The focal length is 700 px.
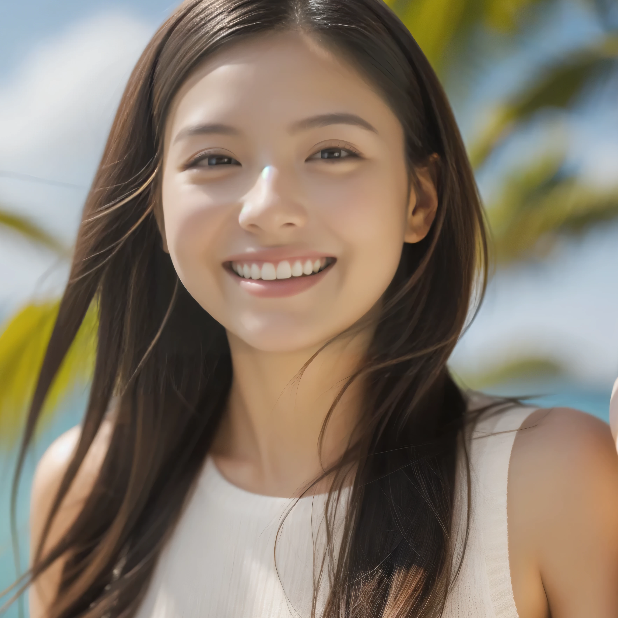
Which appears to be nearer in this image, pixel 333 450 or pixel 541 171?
pixel 333 450

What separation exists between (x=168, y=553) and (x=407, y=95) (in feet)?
2.71

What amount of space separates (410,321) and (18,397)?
1.91m

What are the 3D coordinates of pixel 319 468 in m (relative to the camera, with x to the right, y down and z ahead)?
(0.02, 0.26, 1.12)

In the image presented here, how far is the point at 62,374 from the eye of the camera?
8.98 ft

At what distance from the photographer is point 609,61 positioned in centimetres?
294

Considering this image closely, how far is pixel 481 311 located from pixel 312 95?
1.90m

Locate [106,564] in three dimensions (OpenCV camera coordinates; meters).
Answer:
(-0.35, 0.45, 1.23)

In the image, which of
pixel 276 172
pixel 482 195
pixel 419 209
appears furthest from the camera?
pixel 482 195

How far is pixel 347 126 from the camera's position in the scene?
3.13ft

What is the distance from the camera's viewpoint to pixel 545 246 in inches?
128

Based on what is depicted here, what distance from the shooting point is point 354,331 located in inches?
44.6

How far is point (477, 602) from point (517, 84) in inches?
102

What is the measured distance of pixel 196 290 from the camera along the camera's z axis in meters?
1.03

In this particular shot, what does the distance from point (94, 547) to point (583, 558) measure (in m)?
0.85

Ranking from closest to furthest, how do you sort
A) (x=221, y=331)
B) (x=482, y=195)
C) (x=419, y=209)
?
(x=419, y=209) → (x=221, y=331) → (x=482, y=195)

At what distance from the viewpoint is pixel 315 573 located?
3.27 feet

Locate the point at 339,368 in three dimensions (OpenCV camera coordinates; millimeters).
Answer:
(50, 98, 1141)

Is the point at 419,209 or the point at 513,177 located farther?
the point at 513,177

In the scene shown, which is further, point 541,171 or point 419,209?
point 541,171

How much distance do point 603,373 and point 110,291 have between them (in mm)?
2511

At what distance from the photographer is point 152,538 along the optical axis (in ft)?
3.92

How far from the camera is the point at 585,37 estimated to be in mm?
2923
